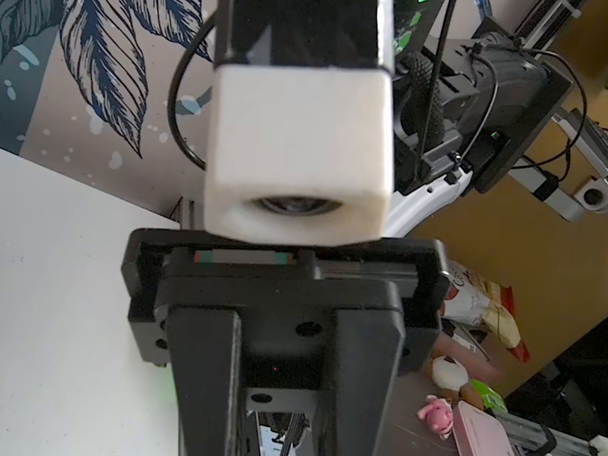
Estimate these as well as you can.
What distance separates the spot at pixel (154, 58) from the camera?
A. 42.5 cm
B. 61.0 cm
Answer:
B.
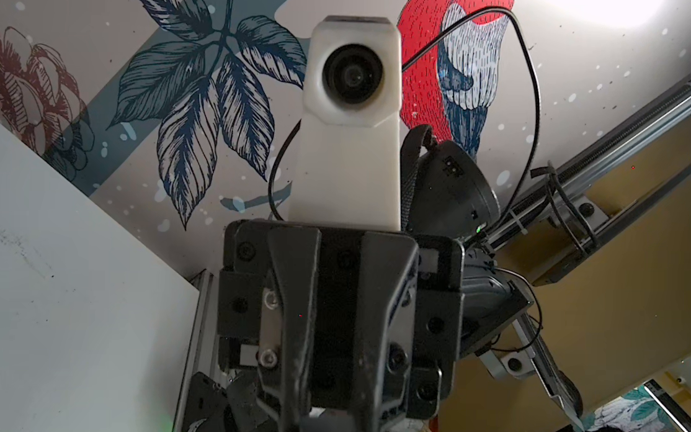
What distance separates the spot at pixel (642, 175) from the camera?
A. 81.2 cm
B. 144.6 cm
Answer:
A.
